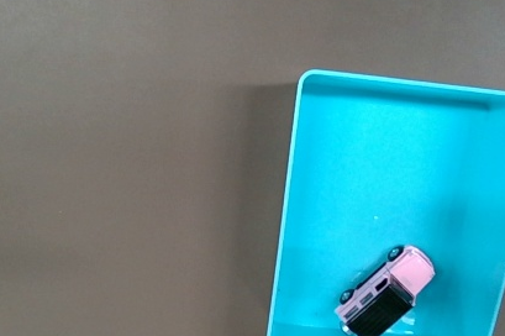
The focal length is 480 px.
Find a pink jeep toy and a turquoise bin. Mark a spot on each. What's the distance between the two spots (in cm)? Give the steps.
Pink jeep toy: at (371, 308), depth ≈ 54.1 cm
Turquoise bin: at (420, 163), depth ≈ 55.1 cm
Difference in the image plane ≈ 17.5 cm
Depth difference = 55.1 − 54.1 = 1.0 cm
Total distance = √(difference in the image plane² + depth difference²) = √(17.5² + 1.0²) = 17.5 cm
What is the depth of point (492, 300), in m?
0.51
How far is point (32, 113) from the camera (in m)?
0.54
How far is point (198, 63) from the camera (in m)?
0.52
